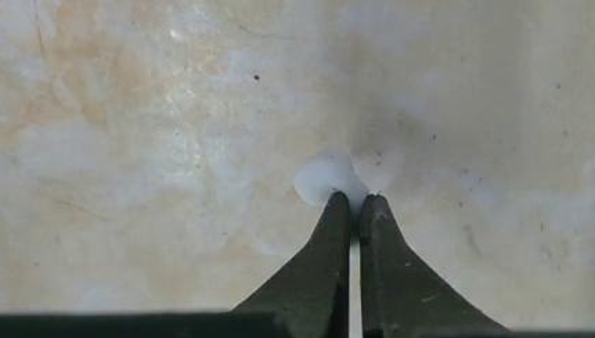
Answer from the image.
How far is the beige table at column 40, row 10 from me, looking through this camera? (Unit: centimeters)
about 18.7 centimeters
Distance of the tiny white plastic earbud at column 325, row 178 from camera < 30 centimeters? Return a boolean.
true
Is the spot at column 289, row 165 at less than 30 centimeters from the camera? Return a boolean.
true
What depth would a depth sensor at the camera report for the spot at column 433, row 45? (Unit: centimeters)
about 16.0 centimeters
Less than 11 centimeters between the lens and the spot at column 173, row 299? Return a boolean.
false
